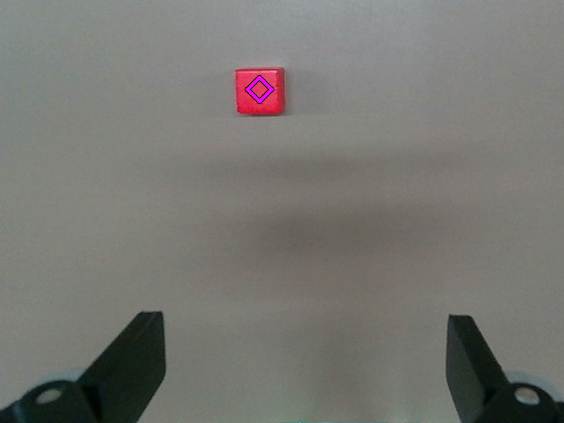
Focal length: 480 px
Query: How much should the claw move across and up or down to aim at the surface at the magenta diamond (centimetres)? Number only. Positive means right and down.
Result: -8, -9
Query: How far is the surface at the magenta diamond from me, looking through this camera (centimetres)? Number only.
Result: 53
